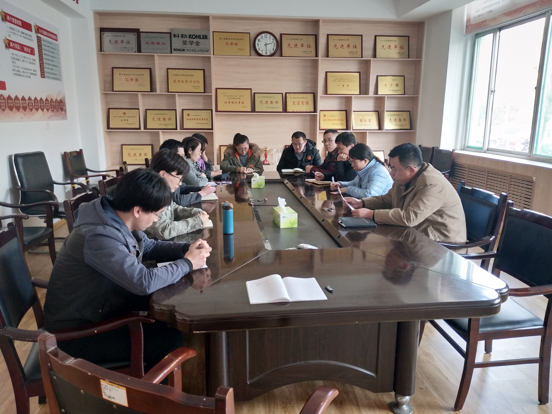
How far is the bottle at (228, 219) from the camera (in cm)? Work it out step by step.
Edge pixels: (227, 202), (228, 234)
Actual size ~ 18.5 cm
Size in the image = sqrt((228 - 227)**2 + (234 - 202)**2) = 32 px
Focal length ~ 410 px
Distance from the camera = focal length * actual size / size in the image = 410 * 18.5 / 32 = 237.0 cm
